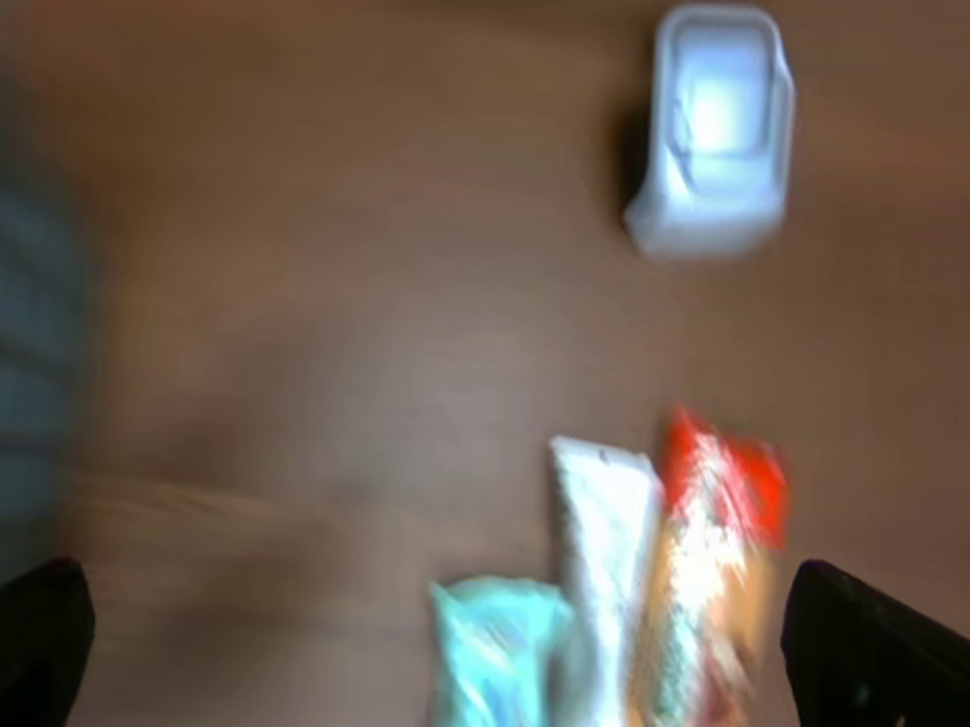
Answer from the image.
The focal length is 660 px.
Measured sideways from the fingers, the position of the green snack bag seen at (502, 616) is 0.046 m to the right.
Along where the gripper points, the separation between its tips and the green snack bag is 0.221 m.
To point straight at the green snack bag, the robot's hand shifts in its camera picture down.
